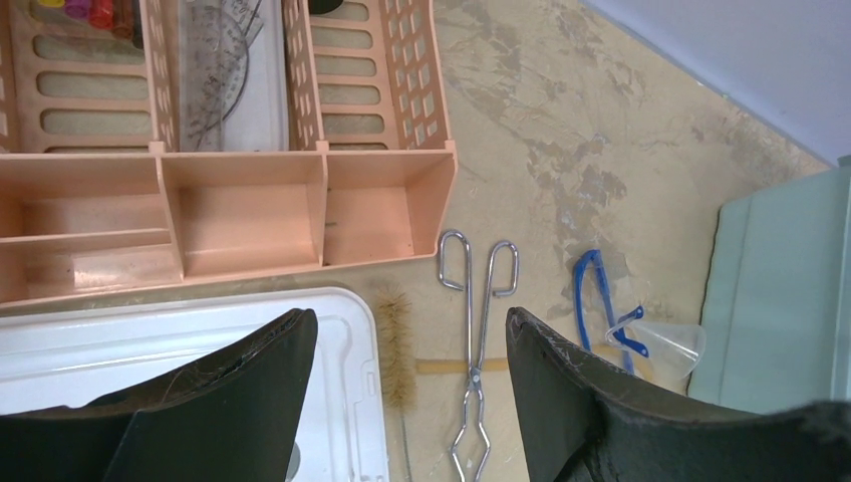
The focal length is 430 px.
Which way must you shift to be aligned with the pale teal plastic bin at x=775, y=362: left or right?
right
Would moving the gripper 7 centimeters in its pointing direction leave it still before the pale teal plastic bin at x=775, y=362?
yes
